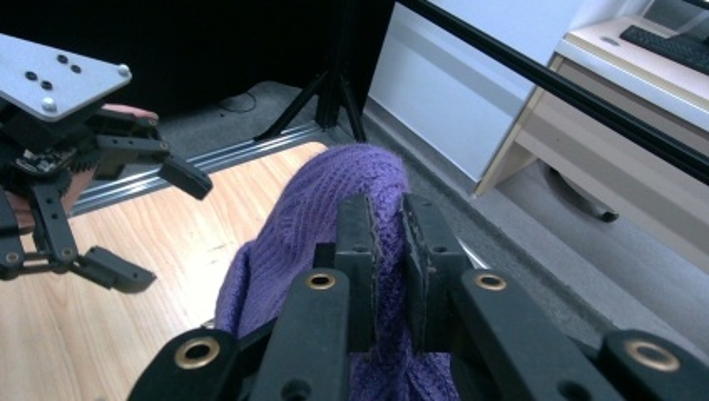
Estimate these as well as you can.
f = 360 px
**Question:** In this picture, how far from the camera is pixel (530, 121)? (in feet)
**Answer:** 4.4

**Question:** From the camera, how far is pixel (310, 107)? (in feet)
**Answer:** 6.2

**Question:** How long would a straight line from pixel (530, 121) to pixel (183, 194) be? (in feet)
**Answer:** 4.0

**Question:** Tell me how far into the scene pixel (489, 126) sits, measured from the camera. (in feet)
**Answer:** 4.8

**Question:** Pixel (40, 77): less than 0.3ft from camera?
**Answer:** No

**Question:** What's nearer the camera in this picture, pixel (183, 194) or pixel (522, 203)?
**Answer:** pixel (183, 194)

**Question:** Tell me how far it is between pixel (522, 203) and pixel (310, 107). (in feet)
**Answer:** 3.8

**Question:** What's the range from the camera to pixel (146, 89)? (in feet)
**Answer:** 4.5

